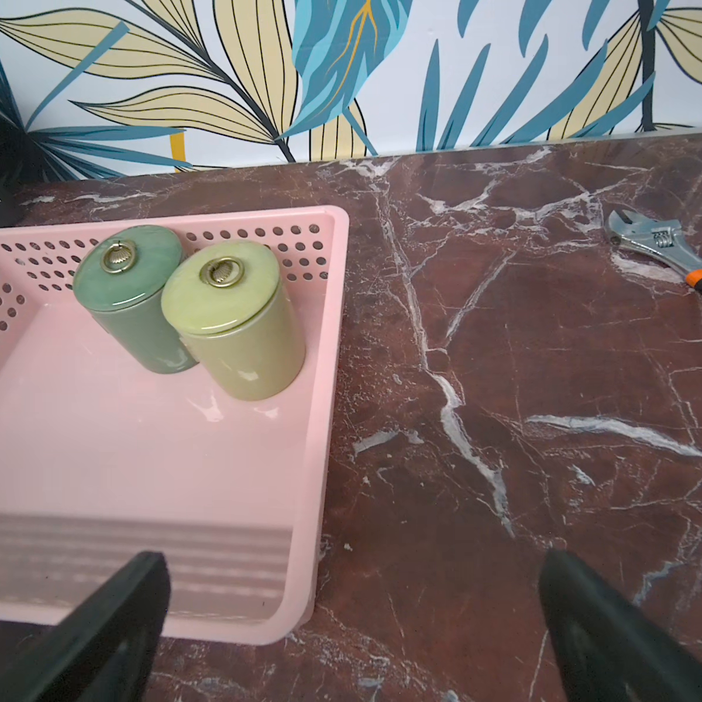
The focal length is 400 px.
If I'm the end effector, what's the offset to the yellow-green tea canister at column 227, row 305 from my fingertips?
Answer:
Left 7.8cm, up 0.1cm and forward 16.3cm.
Which side of the fingers is the green tea canister at column 125, row 269 on, and how far over?
Answer:
Left 15.7cm.
Give the horizontal offset in the image from the fingertips to the pink basket at column 4, row 459.
Answer:
Left 27.3cm.
For pointing straight at the green tea canister at column 125, row 269, is the needed shift up or down in the camera frame?
Answer:
Up.
Moving forward 30cm along where it's aimed, does the hand stay short of the pink basket at column 4, row 459? Reply YES or NO.
Answer:
NO.
